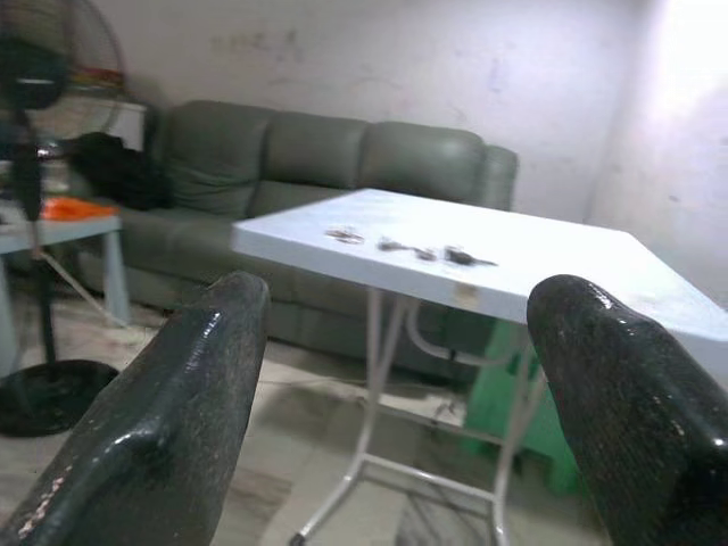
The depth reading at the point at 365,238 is thirty-two inches.
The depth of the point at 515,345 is forty-two inches.
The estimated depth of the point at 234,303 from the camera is three inches.
